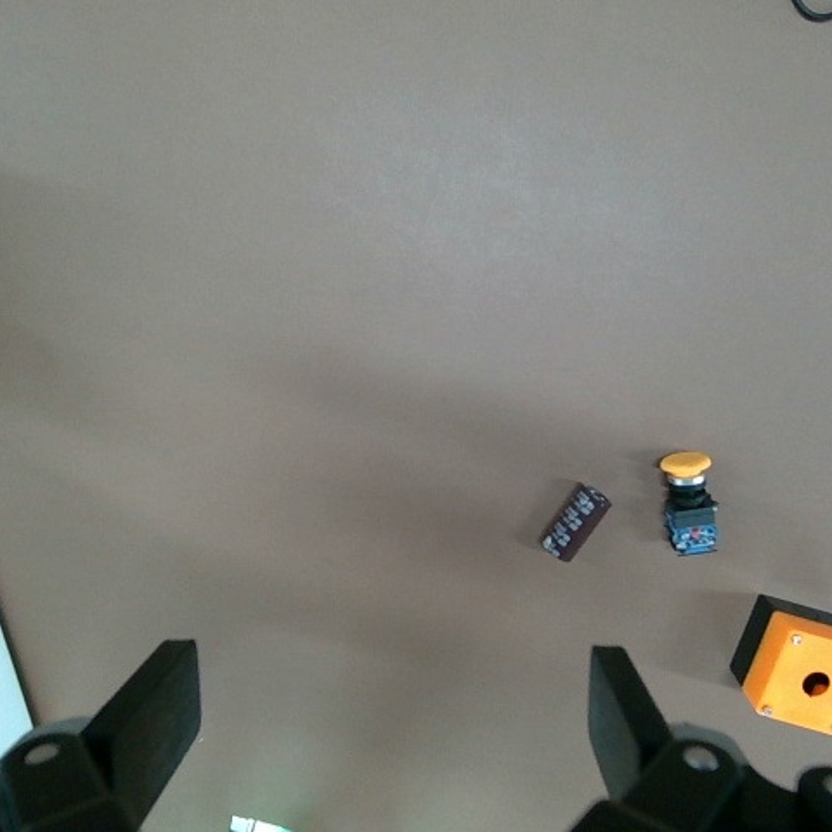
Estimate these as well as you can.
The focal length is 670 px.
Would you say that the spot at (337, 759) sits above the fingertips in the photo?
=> no
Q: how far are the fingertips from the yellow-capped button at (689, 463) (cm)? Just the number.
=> 42.2
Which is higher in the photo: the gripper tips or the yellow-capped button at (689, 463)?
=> the yellow-capped button at (689, 463)
